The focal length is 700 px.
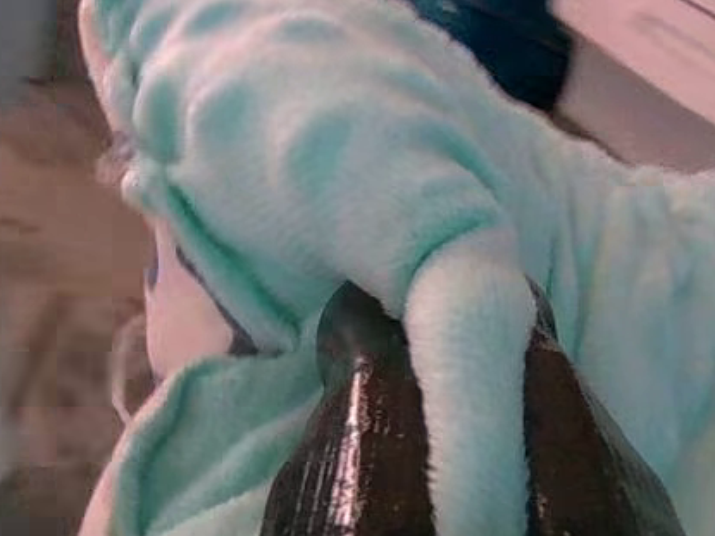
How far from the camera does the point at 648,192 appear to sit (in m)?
0.143

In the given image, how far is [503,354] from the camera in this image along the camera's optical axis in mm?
67

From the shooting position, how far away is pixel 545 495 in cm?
5.8

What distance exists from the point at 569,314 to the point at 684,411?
2.3 cm

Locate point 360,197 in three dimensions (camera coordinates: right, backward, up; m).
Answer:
(0.000, -0.083, 0.008)

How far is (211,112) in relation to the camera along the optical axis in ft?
0.335

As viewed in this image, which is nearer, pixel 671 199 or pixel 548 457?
pixel 548 457

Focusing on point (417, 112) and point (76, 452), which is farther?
point (76, 452)

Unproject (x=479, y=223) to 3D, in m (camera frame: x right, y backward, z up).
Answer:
(0.014, -0.079, 0.005)

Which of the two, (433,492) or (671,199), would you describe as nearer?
(433,492)

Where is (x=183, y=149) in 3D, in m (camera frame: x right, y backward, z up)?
(-0.027, -0.111, 0.019)

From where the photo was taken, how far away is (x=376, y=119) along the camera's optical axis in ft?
0.289

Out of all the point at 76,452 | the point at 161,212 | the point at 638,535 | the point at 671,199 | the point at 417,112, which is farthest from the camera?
the point at 76,452

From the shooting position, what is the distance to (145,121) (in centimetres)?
11.8

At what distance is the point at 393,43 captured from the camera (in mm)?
116

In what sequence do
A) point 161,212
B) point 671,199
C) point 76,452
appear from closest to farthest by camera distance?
point 161,212 → point 671,199 → point 76,452

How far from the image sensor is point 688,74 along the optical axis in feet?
2.367

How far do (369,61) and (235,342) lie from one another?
0.162ft

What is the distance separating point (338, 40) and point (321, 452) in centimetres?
6.6

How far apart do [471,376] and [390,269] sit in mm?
18

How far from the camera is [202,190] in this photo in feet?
0.342

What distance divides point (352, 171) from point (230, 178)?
2.3 centimetres

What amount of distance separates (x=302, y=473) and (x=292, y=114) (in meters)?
0.048
